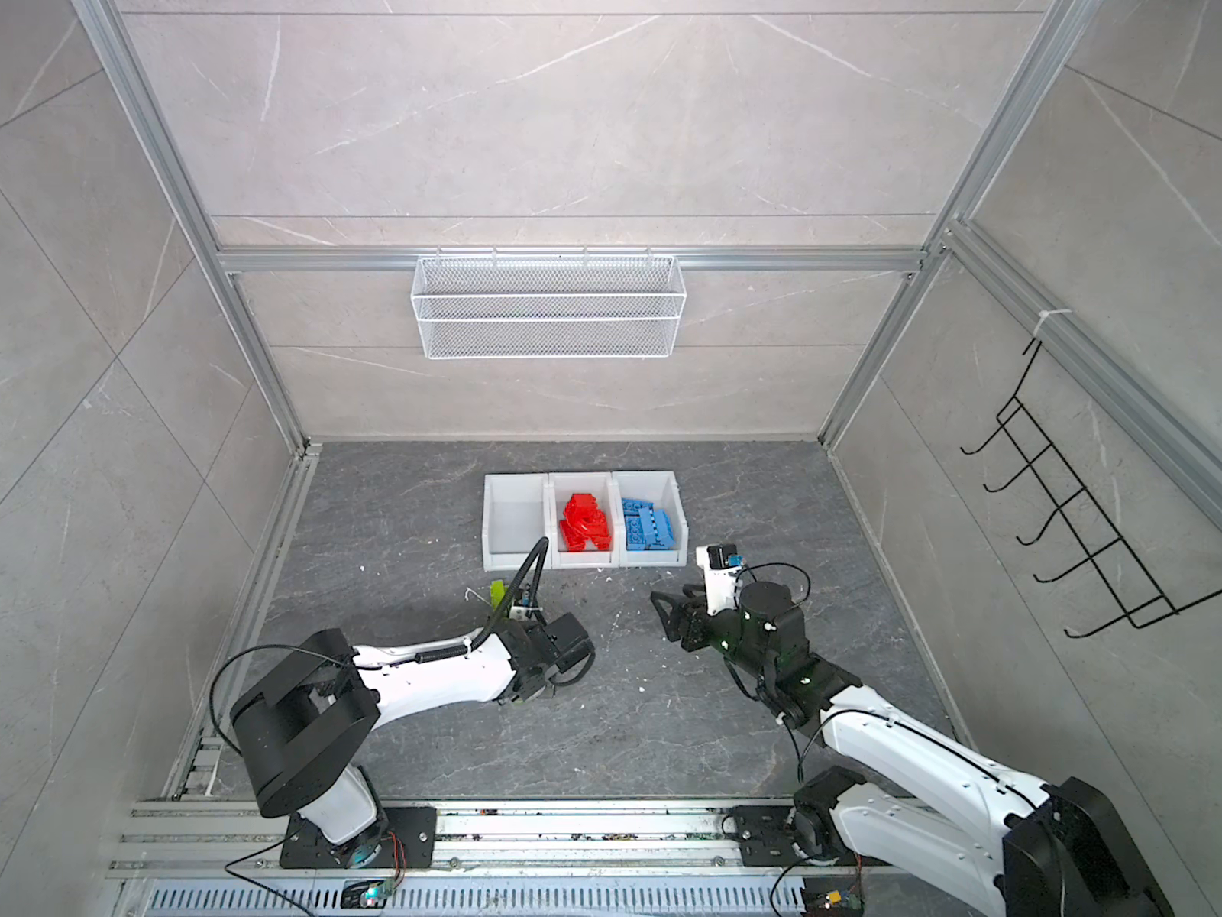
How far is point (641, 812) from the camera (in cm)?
78.2
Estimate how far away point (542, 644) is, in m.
0.68
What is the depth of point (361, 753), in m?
0.82
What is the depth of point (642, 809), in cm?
78.2
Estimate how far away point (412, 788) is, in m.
0.79
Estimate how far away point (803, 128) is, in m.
0.80
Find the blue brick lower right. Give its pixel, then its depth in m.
(649, 528), 1.013 m
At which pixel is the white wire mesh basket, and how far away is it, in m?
(624, 312), 0.903 m
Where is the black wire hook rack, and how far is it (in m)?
(1015, 419), 0.791 m
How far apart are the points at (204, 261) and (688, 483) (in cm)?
96.6
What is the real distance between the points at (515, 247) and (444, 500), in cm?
49.4
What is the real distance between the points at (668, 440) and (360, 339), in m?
0.68
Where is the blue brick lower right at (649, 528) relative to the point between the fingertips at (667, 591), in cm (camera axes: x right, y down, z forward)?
0.6, -8.2, 17.1
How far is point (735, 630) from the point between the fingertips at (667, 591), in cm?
14.4
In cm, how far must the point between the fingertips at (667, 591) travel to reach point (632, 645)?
14.5
